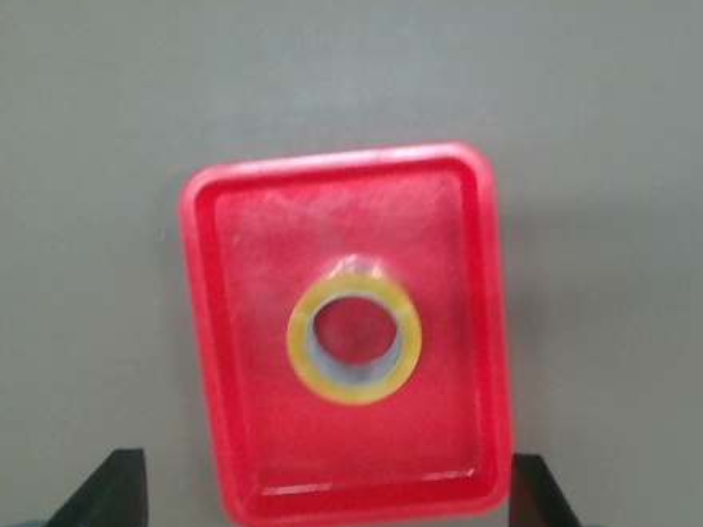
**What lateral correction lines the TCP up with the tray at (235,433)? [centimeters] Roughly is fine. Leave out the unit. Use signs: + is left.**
+11

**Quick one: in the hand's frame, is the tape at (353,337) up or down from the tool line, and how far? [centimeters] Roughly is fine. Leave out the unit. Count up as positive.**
-7

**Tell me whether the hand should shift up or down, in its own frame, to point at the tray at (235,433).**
down

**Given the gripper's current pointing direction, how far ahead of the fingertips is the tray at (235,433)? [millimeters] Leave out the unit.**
382

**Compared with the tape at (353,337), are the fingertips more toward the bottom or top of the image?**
bottom

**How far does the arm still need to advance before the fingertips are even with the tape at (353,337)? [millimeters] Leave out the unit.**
397

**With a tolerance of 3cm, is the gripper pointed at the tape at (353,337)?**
no

